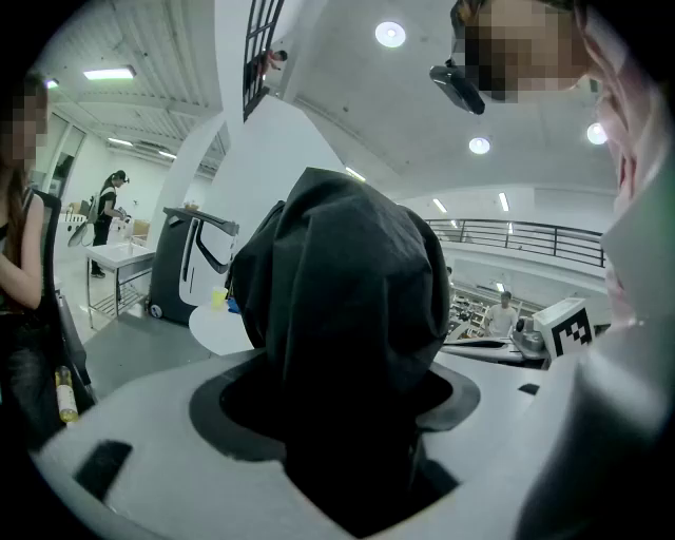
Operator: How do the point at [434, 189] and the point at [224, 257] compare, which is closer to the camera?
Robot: point at [224, 257]
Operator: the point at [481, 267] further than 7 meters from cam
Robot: no
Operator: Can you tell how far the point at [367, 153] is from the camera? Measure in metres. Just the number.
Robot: 5.68
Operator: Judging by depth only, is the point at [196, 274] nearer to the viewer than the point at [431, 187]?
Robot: yes
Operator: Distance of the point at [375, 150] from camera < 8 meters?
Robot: yes
